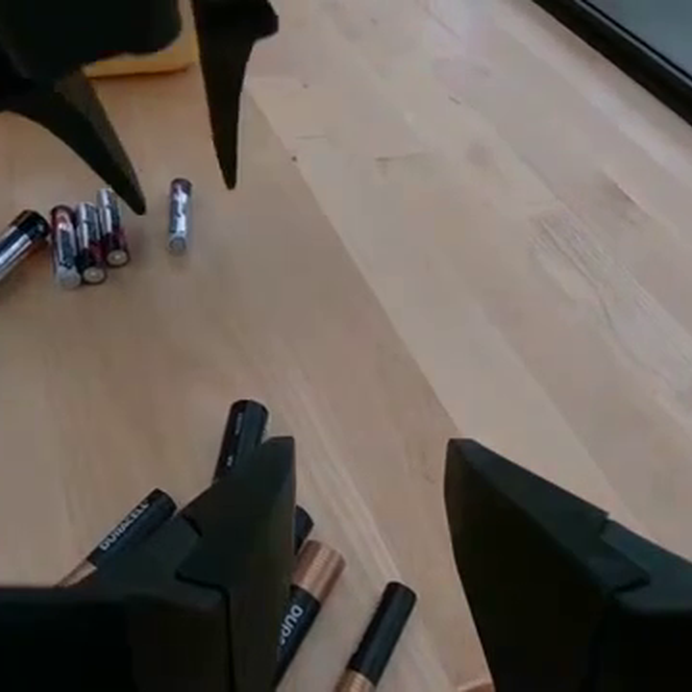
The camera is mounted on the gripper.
If this photo were rotated a quarter turn clockwise, which part would the small battery at [66, 271] end up in, top or bottom?
Answer:
top
Suppose the small battery at [66, 271] stays put and the gripper edges right from the camera's view. Does the gap between them shrink?
Answer:
no
